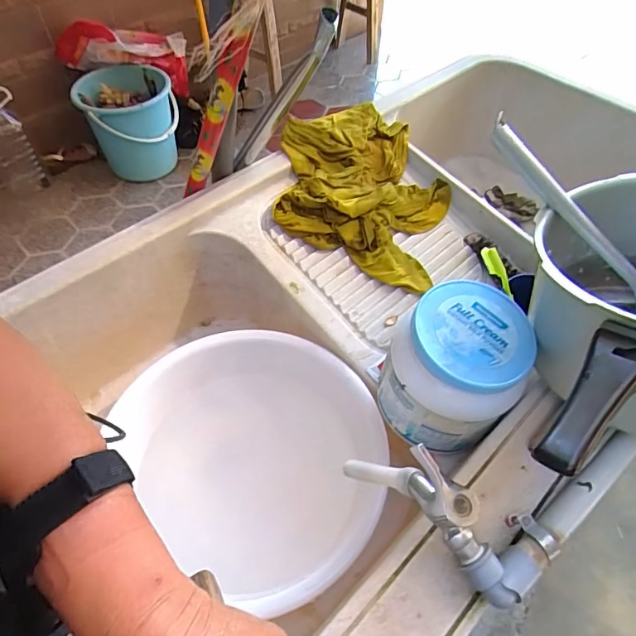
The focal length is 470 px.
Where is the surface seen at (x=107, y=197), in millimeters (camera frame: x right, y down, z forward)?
(-806, -461, 1788)

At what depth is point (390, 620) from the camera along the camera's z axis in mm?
360

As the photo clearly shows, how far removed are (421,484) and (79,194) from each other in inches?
71.96

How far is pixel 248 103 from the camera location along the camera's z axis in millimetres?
2157

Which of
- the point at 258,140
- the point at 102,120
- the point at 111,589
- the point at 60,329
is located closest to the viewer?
the point at 111,589

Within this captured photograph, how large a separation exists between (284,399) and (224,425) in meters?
0.10

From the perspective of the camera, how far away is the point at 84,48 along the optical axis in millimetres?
1668

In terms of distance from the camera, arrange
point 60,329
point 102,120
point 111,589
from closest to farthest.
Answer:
point 111,589 → point 60,329 → point 102,120

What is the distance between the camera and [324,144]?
728 mm

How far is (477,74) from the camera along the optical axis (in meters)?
0.89

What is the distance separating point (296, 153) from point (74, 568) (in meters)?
0.62

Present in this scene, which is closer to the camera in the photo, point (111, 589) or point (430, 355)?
point (111, 589)

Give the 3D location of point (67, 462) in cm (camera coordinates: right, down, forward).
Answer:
(-13.0, 7.5, 24.3)

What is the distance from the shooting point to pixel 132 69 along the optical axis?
1.77 m

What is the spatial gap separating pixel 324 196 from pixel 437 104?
37.9 cm

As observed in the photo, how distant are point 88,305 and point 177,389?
16.4cm

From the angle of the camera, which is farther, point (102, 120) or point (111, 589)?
point (102, 120)

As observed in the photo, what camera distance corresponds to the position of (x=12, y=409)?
0.23 m

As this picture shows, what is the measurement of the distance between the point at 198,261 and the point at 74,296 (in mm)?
173

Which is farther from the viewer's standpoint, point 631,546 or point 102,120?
point 102,120

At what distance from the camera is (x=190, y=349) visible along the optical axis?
636 millimetres

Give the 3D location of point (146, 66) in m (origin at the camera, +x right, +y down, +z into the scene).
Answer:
(-0.650, -0.951, 1.769)

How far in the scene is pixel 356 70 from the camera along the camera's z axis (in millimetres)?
2388
